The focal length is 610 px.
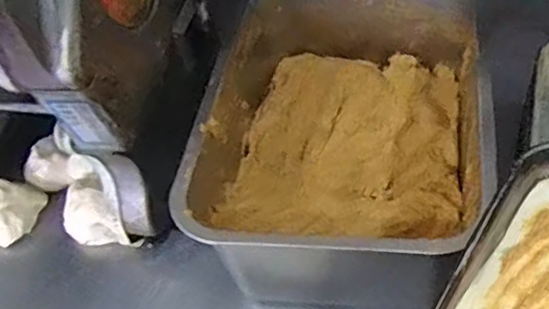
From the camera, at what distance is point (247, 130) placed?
667mm

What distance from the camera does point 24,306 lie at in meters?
0.68

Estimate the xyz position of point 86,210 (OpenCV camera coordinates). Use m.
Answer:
(-0.191, 0.059, 0.667)

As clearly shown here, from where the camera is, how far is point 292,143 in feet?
2.19

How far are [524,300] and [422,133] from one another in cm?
29.7

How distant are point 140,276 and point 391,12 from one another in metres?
0.40

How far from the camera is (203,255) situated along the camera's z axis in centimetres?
65.7

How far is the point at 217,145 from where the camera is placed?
1.880ft

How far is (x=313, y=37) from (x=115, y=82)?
1.022ft

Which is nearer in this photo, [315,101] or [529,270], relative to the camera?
[529,270]

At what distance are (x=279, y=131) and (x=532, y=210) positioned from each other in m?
0.31

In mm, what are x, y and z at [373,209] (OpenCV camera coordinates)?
(99, 55, 597)

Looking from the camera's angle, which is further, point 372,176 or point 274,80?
point 274,80

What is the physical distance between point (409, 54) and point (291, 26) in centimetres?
14.2

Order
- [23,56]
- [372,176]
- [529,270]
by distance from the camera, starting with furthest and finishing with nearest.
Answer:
[372,176], [23,56], [529,270]

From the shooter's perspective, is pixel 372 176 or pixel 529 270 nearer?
pixel 529 270

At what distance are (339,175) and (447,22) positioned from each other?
21.7cm

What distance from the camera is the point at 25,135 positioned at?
0.75 m

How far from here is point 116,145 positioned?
528 millimetres

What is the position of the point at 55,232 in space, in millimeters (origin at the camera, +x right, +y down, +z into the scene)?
(-233, 86, 699)

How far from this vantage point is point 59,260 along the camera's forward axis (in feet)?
2.26

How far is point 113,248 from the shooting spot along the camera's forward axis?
68.0cm

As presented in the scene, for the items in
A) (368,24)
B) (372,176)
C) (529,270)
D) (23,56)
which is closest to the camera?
(529,270)
